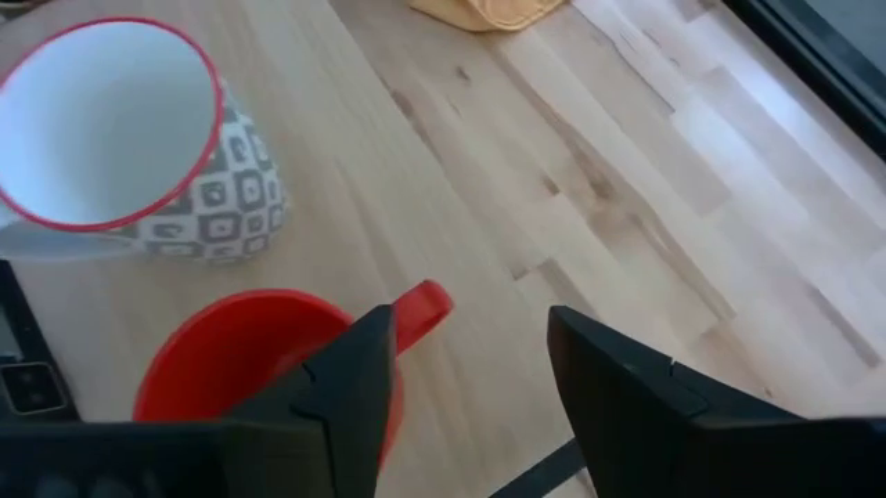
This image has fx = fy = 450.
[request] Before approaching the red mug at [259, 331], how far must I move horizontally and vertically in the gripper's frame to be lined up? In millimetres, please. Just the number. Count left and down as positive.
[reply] (+86, +42)
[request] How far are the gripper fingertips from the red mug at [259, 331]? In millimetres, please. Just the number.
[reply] 117
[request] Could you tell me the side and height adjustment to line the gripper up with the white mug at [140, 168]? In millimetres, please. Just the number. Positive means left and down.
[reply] (+124, -25)
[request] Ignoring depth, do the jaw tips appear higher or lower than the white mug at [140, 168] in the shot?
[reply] lower
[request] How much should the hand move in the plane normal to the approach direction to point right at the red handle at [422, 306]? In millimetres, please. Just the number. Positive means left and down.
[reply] (+18, +25)
